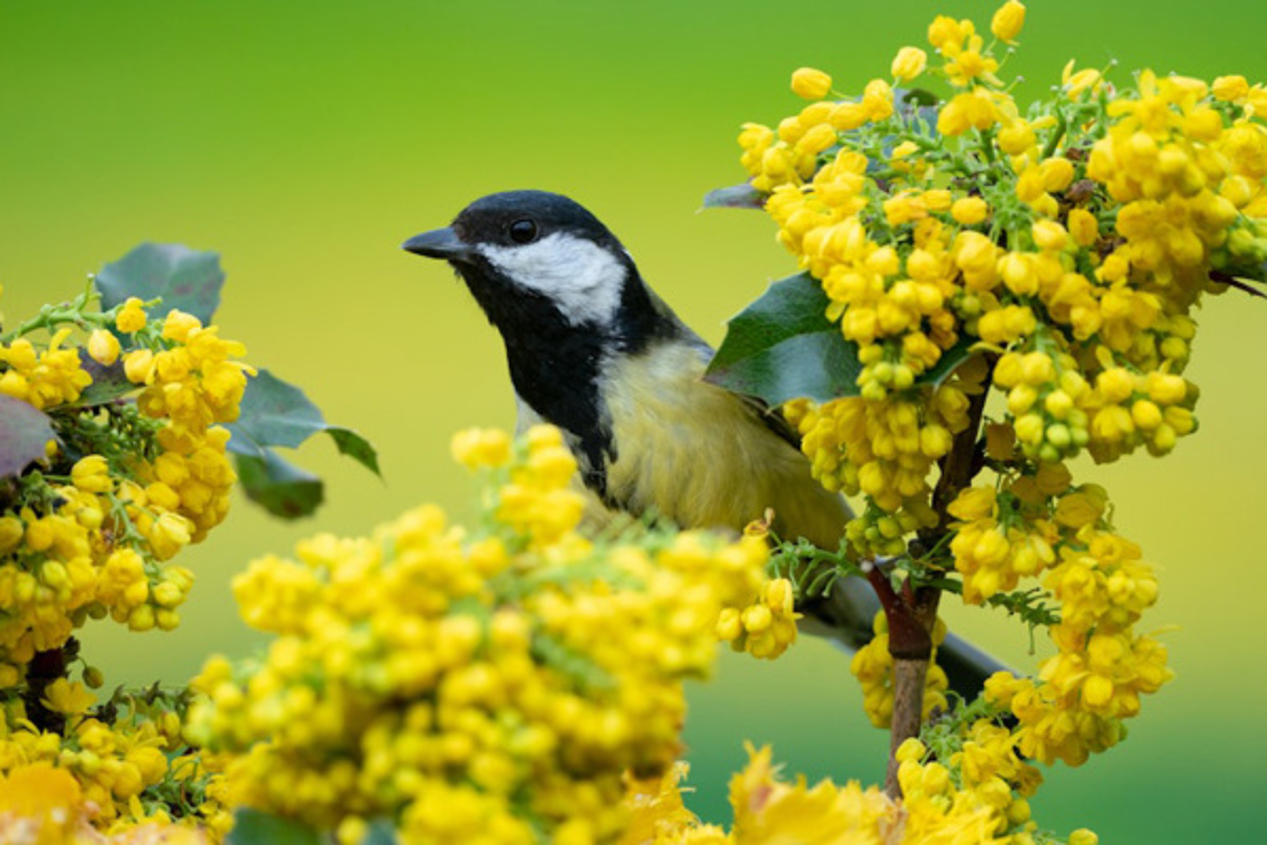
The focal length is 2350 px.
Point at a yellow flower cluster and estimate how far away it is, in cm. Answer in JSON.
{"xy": [1082, 607], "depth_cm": 31.9}
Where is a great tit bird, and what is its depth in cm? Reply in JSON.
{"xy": [645, 393], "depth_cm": 43.8}
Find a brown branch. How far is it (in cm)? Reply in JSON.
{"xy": [923, 603], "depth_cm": 34.5}
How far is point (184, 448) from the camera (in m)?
0.329
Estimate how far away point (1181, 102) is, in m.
0.311
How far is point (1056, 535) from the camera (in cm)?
32.4
